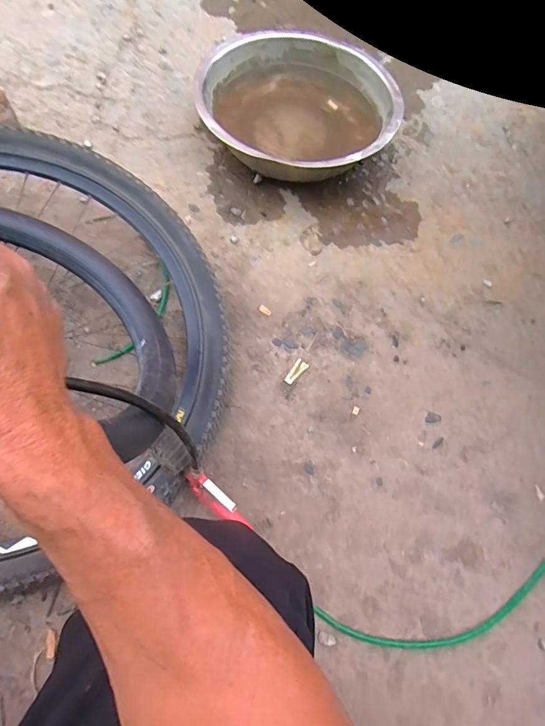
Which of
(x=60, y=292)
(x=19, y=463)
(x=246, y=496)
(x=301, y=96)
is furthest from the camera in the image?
(x=301, y=96)

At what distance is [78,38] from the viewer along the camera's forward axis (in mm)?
1051

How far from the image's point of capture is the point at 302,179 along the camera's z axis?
80.6 centimetres

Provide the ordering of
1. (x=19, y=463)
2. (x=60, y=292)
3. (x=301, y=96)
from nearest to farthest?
(x=19, y=463) < (x=60, y=292) < (x=301, y=96)

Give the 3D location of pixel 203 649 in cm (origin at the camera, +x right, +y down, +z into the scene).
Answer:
(-2.9, 12.2, 18.7)

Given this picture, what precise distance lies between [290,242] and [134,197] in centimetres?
28.5

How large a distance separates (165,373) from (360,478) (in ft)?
1.094

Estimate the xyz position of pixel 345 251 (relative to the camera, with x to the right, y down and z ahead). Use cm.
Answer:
(13.6, -20.8, 81.4)

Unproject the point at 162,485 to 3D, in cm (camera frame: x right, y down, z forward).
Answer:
(-15.0, 16.7, 59.4)

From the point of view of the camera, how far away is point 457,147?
3.118ft

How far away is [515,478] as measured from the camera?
0.671 m

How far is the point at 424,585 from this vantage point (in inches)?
23.78

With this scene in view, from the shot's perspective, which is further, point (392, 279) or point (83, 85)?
point (83, 85)

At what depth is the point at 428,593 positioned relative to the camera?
1.971 feet

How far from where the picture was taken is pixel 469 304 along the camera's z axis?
783 millimetres

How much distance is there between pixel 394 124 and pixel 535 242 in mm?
358

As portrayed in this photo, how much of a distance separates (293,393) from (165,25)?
1.008m

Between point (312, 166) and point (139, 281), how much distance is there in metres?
0.363

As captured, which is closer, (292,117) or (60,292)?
(60,292)

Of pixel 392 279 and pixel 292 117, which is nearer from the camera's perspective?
pixel 392 279

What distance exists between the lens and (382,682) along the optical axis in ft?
1.822

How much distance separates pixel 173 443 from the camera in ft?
1.799

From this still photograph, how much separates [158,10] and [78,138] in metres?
0.481
